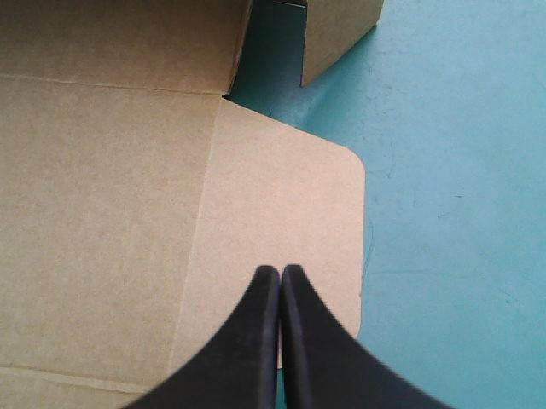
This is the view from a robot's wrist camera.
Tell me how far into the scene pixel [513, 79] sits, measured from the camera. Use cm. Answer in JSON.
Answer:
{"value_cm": 29.1}
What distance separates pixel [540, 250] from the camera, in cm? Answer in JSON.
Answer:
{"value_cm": 24.5}
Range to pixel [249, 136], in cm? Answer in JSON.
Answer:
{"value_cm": 27.6}
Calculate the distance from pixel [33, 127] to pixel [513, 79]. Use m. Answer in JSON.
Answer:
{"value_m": 0.323}
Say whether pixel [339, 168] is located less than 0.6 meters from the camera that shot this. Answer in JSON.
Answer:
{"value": true}
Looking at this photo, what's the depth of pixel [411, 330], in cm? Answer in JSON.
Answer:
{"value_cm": 22.9}
